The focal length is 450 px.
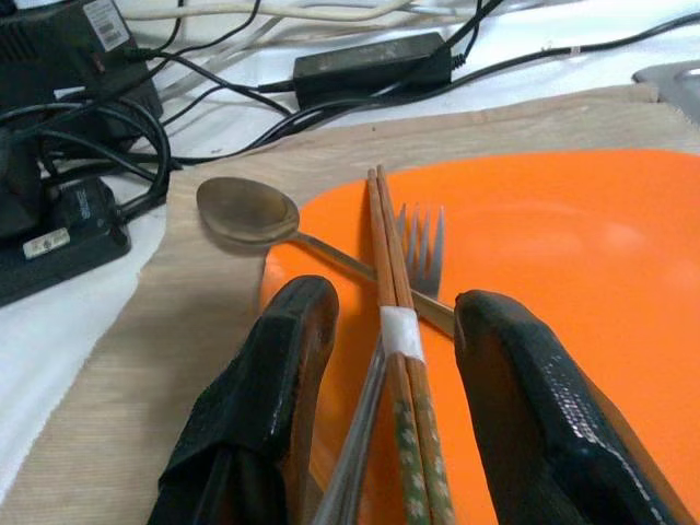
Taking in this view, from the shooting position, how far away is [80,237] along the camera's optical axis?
0.861 feet

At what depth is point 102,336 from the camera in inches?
8.76

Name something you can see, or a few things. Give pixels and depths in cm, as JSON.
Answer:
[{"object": "fork", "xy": [421, 246], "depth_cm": 21.6}, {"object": "spoon", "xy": [246, 211], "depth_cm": 23.0}]

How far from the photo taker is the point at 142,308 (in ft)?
0.76

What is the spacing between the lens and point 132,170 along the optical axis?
0.31m

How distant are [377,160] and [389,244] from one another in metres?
0.12

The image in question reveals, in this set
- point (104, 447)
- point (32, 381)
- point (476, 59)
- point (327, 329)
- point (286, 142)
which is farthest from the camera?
point (476, 59)

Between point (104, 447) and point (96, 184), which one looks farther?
point (96, 184)

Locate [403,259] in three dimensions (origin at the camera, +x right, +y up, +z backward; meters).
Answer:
(0.021, 0.003, -0.194)

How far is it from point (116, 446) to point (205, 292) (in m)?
0.08

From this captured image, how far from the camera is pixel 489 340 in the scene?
0.08 meters

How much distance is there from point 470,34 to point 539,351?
1.268 ft

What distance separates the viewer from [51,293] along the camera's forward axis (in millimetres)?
261

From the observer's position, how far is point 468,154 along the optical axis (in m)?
0.29

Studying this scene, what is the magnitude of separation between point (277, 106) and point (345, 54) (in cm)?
7.5

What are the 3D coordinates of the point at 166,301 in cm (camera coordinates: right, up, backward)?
(-9.8, -1.9, -23.2)

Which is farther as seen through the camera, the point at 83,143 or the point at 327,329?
the point at 83,143

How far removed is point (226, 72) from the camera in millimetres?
420
